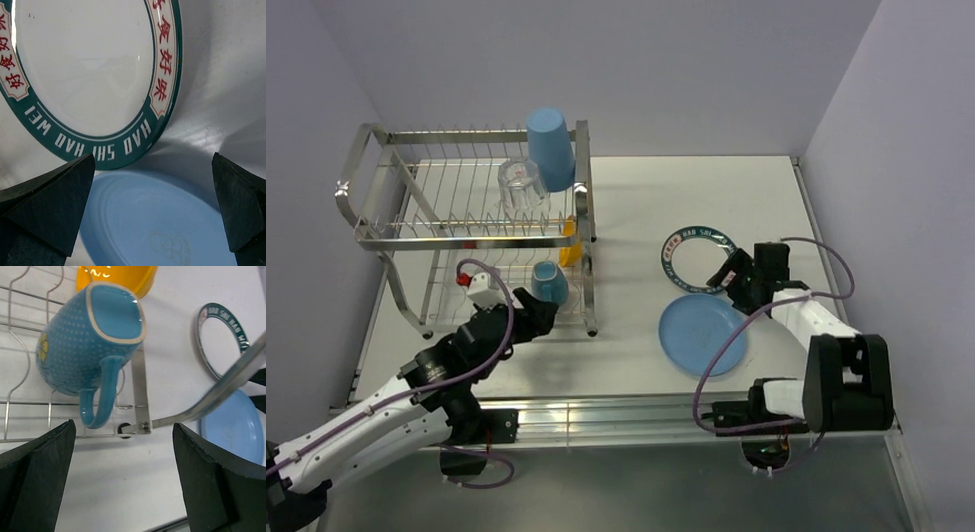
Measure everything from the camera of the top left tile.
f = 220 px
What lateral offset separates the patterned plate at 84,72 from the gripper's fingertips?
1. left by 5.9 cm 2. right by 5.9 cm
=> 1
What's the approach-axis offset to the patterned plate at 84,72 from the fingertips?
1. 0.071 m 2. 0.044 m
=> 1
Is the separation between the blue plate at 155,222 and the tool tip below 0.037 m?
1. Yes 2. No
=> 2
